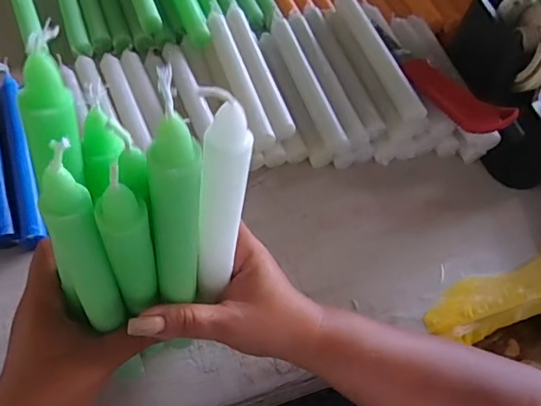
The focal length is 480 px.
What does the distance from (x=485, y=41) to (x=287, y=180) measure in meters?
0.26

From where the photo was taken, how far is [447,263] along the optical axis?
0.44m

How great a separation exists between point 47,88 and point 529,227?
1.418ft

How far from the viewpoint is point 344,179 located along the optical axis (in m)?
0.49

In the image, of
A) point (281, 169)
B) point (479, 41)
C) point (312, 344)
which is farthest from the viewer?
point (479, 41)

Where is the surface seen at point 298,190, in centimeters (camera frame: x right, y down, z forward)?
(2.6, -1.1, 47.7)

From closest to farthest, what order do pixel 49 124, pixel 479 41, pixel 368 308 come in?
pixel 49 124, pixel 368 308, pixel 479 41

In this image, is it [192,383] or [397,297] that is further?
[397,297]

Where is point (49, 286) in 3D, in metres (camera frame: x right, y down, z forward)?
(-0.129, 0.049, 0.269)

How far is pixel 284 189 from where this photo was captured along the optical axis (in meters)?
0.47

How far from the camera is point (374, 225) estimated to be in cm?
46.6

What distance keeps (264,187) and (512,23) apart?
28.4 centimetres

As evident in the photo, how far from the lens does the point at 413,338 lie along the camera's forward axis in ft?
1.10

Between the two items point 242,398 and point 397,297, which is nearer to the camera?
point 242,398

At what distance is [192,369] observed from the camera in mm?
360

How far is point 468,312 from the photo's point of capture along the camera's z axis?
42.0 centimetres

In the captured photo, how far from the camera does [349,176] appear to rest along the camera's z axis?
0.49 metres

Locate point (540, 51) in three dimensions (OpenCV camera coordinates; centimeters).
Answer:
(24.2, -13.4, 46.7)

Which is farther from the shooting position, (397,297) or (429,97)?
(429,97)

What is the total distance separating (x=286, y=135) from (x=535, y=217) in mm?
247

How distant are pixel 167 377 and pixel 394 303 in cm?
20.1

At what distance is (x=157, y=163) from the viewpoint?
19.4 cm

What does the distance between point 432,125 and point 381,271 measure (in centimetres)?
16.0
